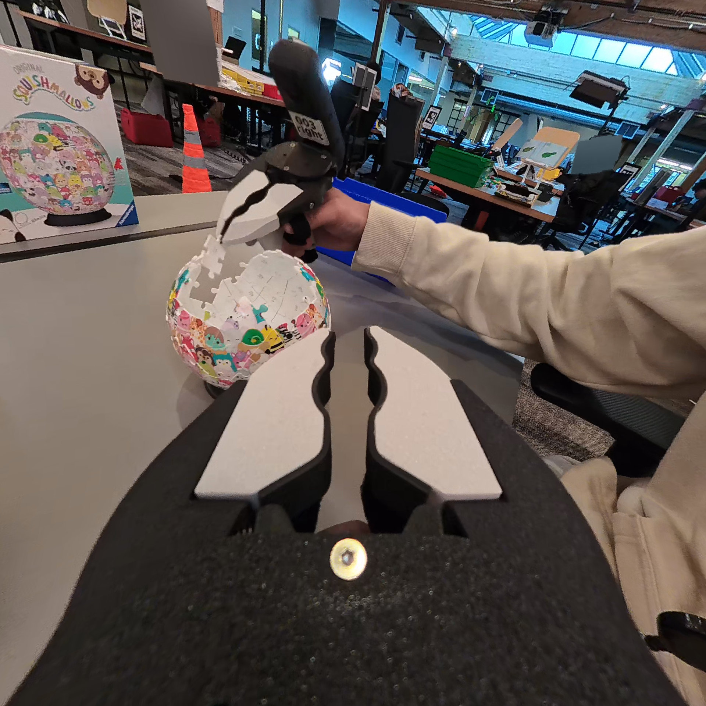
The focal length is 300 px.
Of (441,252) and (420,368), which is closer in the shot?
(420,368)

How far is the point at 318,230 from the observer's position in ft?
1.213

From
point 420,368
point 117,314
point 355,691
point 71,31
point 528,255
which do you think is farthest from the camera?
point 71,31

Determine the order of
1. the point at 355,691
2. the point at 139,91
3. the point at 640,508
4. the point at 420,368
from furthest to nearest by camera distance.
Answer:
the point at 139,91 > the point at 640,508 > the point at 420,368 > the point at 355,691

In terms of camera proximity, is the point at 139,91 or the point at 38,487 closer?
the point at 38,487

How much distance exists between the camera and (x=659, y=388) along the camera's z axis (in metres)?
0.315

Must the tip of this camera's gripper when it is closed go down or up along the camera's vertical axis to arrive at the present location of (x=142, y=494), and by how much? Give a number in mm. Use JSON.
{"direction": "down", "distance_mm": 39}

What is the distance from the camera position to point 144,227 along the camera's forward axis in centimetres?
48.9

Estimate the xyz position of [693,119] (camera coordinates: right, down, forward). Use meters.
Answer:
(5.552, -3.802, 4.827)

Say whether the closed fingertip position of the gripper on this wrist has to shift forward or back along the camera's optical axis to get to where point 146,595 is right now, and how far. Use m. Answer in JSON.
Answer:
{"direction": "back", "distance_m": 0.098}

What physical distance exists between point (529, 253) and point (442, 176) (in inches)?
60.02

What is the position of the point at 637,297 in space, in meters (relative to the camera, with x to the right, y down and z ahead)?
(0.272, -0.053, 0.283)

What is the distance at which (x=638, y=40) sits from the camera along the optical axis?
456.9 centimetres

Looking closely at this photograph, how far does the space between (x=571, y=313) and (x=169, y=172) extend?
3.728 metres

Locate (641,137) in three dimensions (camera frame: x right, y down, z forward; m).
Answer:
(4.876, -3.634, 5.000)

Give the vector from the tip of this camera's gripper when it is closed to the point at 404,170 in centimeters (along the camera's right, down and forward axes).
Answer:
(33.7, -118.7, 179.8)

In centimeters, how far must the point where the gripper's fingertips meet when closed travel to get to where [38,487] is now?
22.5

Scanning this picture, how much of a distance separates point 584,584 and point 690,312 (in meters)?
0.335

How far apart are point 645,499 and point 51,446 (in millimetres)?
487

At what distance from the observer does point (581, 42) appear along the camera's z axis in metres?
4.977

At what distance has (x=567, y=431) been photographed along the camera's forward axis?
1370mm

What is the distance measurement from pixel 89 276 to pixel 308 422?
431mm

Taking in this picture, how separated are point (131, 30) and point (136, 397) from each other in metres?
4.964

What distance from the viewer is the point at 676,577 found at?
223mm

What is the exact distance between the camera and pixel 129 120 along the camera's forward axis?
3.276 meters

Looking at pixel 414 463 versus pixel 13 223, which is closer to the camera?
pixel 414 463

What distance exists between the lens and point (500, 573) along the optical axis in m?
0.047
